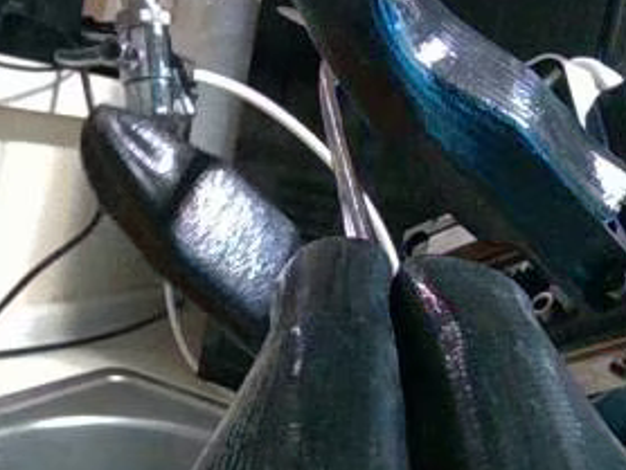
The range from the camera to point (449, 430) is 3 inches.
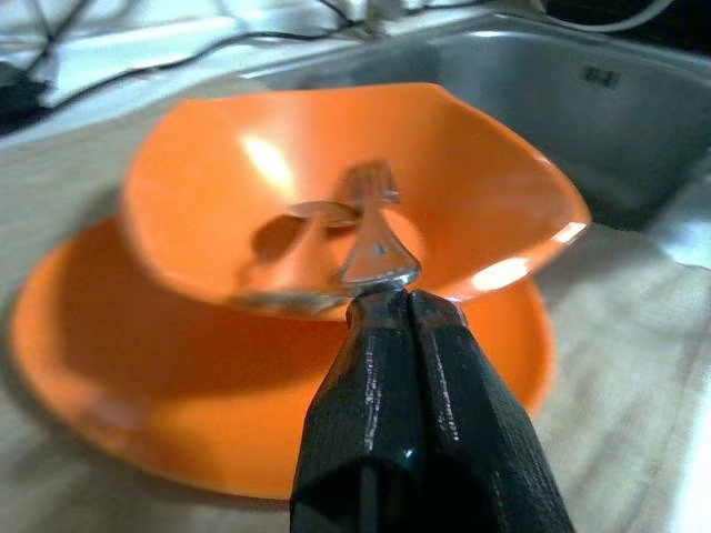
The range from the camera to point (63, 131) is 14 inches.
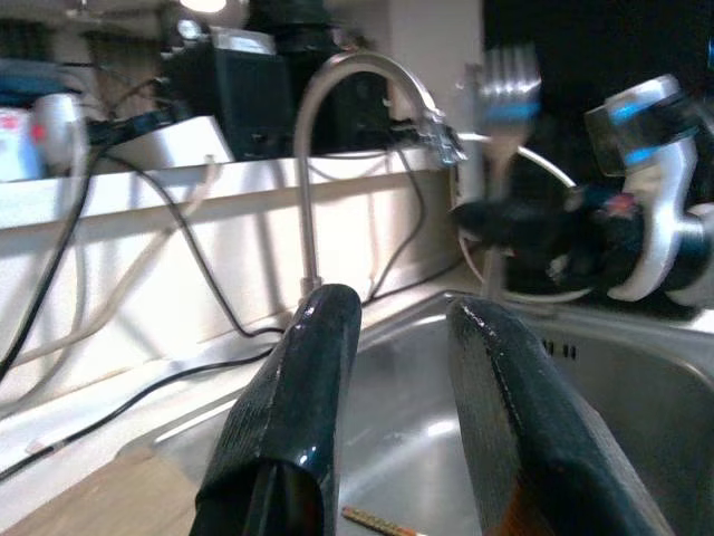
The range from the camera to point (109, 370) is 18 inches.
